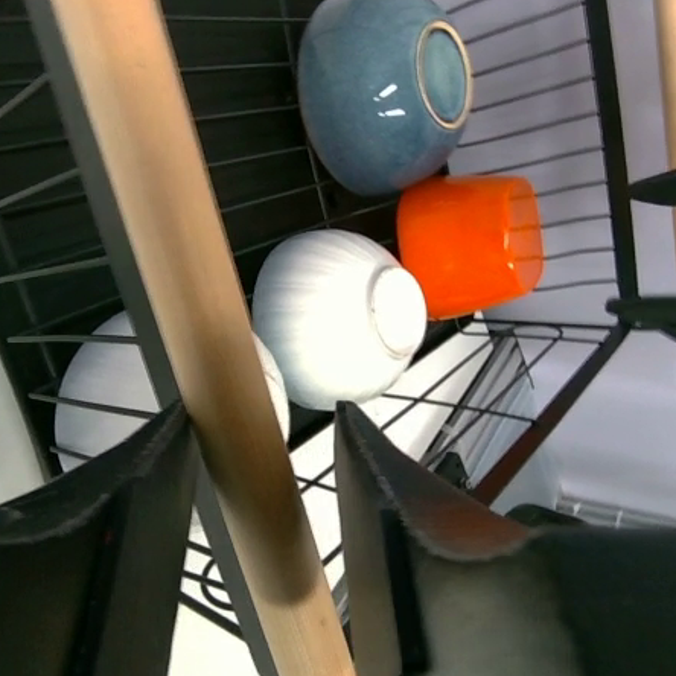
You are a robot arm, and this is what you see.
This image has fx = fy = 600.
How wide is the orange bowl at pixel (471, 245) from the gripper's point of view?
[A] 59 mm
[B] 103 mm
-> B
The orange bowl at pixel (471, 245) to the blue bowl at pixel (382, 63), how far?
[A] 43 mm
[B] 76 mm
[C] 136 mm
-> C
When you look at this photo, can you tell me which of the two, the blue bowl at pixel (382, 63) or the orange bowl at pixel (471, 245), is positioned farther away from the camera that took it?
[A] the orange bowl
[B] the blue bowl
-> A
